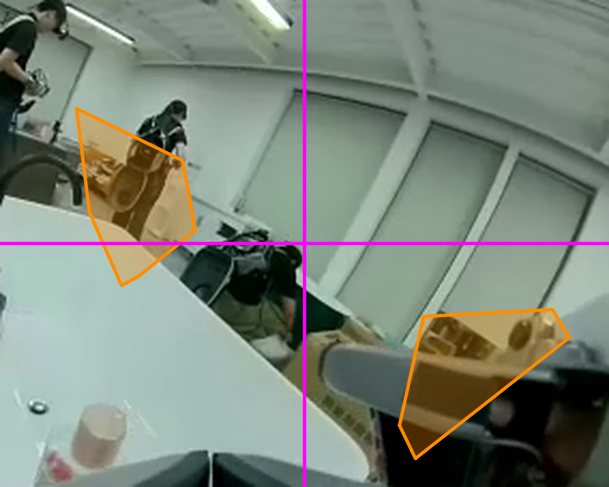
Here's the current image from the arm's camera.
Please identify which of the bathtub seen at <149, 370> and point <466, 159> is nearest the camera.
bathtub seen at <149, 370>

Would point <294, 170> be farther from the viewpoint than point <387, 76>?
yes

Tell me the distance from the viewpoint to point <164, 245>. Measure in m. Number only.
3.89

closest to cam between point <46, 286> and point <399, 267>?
point <46, 286>

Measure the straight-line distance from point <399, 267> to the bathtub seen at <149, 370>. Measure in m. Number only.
3.09

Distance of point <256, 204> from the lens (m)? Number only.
4.19

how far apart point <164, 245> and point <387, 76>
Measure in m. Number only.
3.28

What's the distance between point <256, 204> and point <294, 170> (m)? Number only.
0.65

